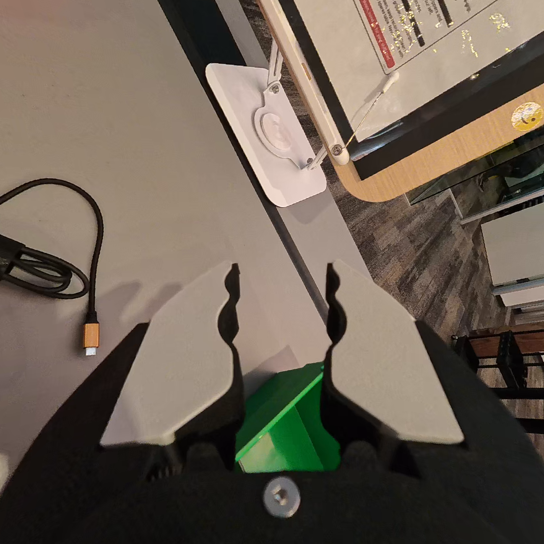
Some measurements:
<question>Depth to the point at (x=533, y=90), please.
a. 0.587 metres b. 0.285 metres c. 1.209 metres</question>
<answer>b. 0.285 metres</answer>
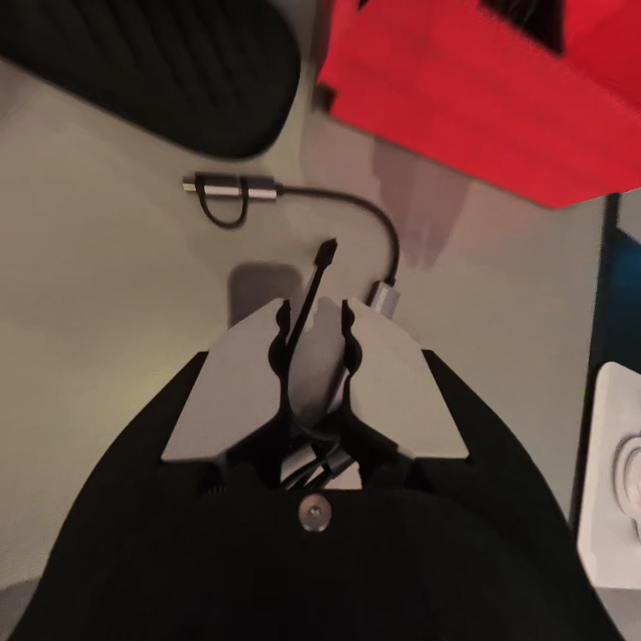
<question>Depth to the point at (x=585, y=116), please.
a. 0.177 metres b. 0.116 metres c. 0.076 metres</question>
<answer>a. 0.177 metres</answer>
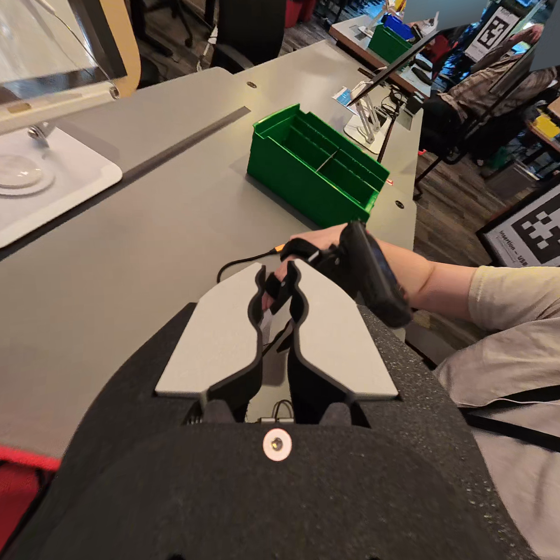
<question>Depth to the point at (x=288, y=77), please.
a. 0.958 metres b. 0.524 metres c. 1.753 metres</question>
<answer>a. 0.958 metres</answer>
